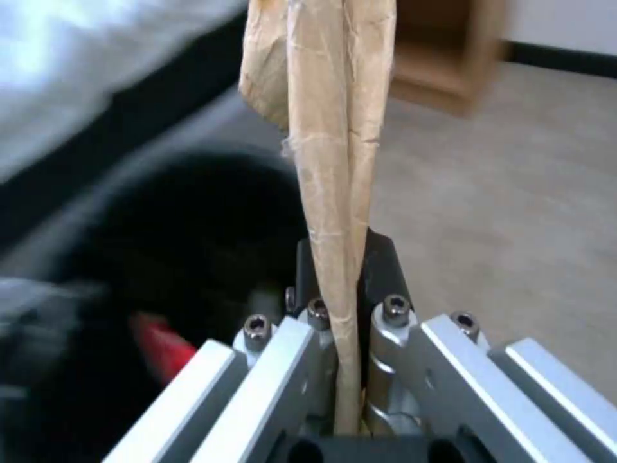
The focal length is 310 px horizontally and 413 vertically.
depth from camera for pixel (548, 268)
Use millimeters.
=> Roughly 585 mm from the viewpoint.
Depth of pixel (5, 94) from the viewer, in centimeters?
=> Pixel (5, 94) sits about 43.8 cm away.
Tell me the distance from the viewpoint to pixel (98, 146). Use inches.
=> 23.1 in or so.
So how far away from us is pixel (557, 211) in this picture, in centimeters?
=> 65.6 cm from the camera.
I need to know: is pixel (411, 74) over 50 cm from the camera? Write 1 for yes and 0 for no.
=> 1
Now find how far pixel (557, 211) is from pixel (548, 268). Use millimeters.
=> It's about 133 mm.
